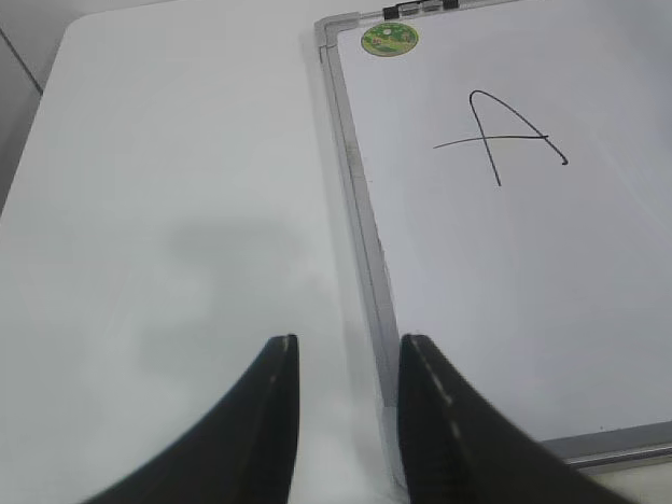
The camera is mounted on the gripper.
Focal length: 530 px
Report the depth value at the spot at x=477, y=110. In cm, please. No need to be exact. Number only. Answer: 43
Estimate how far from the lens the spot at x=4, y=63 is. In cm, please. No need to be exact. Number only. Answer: 61
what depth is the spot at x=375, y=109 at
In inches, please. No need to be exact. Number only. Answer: 17
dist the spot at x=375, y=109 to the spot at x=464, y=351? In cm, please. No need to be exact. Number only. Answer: 22
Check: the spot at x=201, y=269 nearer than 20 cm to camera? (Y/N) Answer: N
